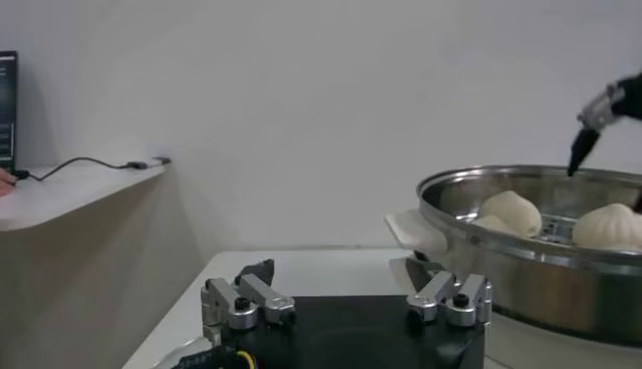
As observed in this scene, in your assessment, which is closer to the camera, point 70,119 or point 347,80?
point 347,80

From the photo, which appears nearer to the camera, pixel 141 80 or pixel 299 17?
pixel 299 17

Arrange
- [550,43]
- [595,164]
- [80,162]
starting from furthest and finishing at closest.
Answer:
[80,162] > [595,164] > [550,43]

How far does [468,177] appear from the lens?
469mm

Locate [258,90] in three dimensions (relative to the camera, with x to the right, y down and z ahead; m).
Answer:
(-0.134, -0.196, 0.667)

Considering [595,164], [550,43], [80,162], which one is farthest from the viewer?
[80,162]

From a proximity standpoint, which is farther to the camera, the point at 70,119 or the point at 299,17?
the point at 70,119

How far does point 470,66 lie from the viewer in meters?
0.626

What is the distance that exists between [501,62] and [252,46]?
0.480m

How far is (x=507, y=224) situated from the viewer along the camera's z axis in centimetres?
40.2

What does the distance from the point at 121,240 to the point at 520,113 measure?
912 mm

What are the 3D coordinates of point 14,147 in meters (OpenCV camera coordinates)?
(-0.637, -0.082, 0.672)

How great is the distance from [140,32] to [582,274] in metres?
0.787

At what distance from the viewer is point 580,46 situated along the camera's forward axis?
0.603m

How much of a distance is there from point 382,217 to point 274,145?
0.910ft

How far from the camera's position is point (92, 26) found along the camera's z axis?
0.658 meters

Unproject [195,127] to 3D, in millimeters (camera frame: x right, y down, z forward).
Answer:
(-273, -126, 695)

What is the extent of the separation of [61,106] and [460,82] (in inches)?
32.91

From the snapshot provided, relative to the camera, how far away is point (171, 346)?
468 mm

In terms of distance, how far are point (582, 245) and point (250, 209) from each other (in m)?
0.584

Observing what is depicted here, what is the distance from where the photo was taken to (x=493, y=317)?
27.9 centimetres

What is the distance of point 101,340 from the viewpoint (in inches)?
33.40

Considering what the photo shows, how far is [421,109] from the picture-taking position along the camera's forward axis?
2.144 feet
